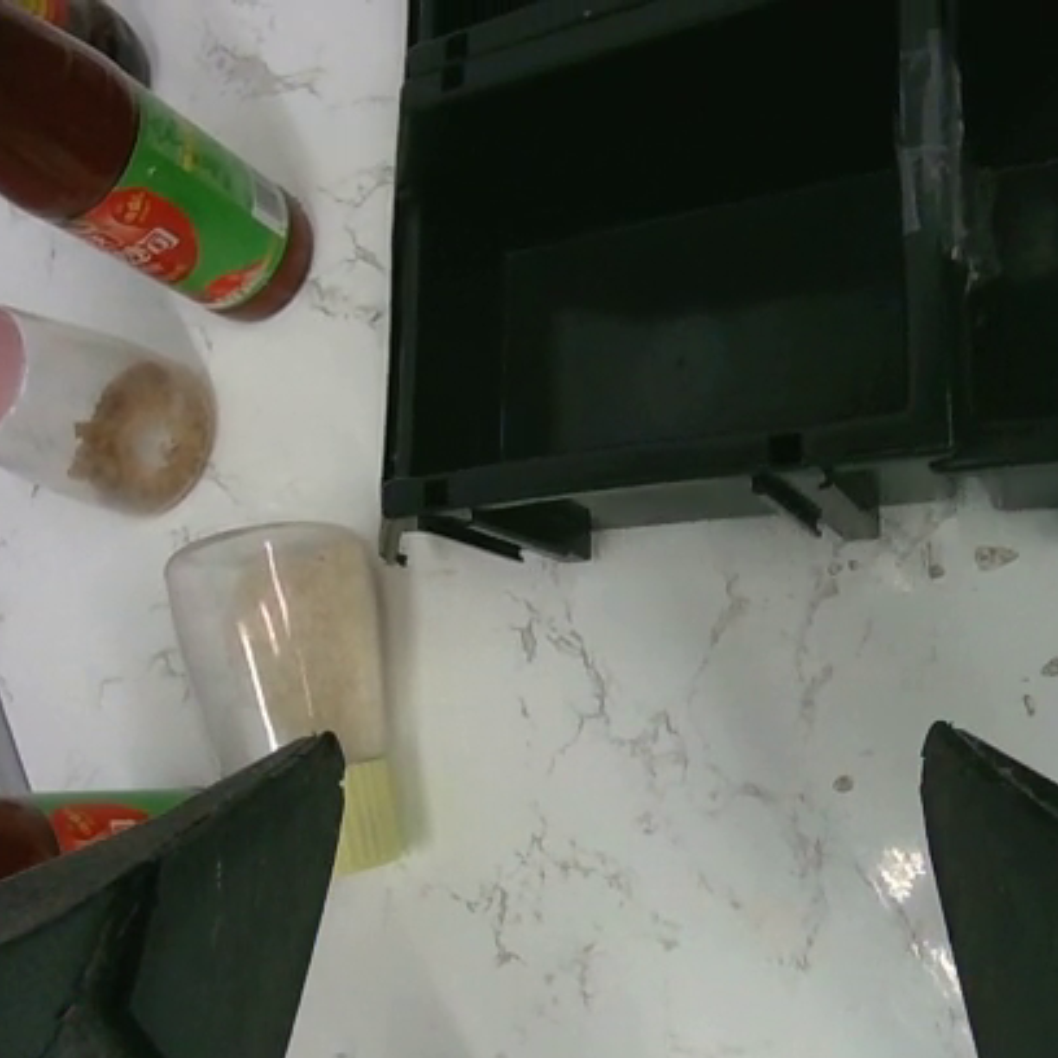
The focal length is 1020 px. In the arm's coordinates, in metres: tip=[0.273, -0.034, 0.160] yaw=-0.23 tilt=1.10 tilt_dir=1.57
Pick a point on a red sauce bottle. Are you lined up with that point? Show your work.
Red sauce bottle: pixel (107, 169)
Spot straight below the gripper: (846, 775)
Offset right in the picture ≈ -0.194 m
Offset up in the picture ≈ 0.179 m
Picture right, in the arm's axes = (cos(yaw), sin(yaw)) = (cos(-0.23), sin(-0.23)) = (0.974, -0.228)
Picture up, in the arm's axes = (-sin(yaw), cos(yaw)) = (0.228, 0.974)
Move = offset right × picture right + offset up × picture up = -0.194 × (0.974, -0.228) + 0.179 × (0.228, 0.974) = (-0.148, 0.219) m
Goal = tip + move = (0.273, -0.034) + (-0.148, 0.219) = (0.125, 0.185) m
Length of the move = √((-0.148)² + 0.219²) = 0.264 m
Lined up (within 0.02 m)? 0.264 ≥ 0.02, so no
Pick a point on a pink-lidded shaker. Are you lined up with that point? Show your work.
Pink-lidded shaker: pixel (16, 390)
Spot straight below the gripper: (846, 775)
Offset right in the picture ≈ -0.241 m
Offset up in the picture ≈ 0.121 m
Picture right, in the arm's axes = (cos(yaw), sin(yaw)) = (cos(-0.23), sin(-0.23)) = (0.974, -0.228)
Picture up, in the arm's axes = (-sin(yaw), cos(yaw)) = (0.228, 0.974)
Move = offset right × picture right + offset up × picture up = -0.241 × (0.974, -0.228) + 0.121 × (0.228, 0.974) = (-0.207, 0.173) m
Goal = tip + move = (0.273, -0.034) + (-0.207, 0.173) = (0.066, 0.139) m
Length of the move = √((-0.207)² + 0.173²) = 0.270 m
Lined up (within 0.02 m)? 0.270 ≥ 0.02, so no
